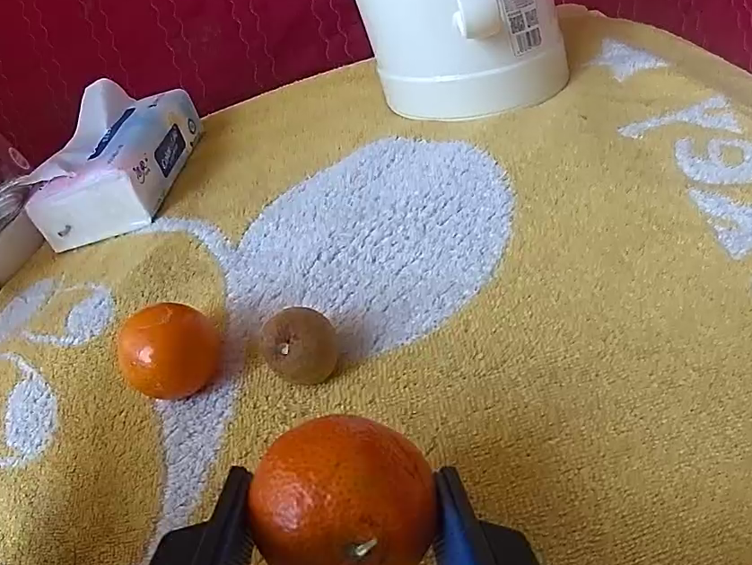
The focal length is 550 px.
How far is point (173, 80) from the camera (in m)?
0.681
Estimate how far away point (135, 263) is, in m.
0.294
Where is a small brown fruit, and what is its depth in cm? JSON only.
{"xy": [297, 338], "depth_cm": 18.0}
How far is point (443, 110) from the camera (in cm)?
30.2
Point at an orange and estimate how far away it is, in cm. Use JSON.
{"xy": [342, 492], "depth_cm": 9.9}
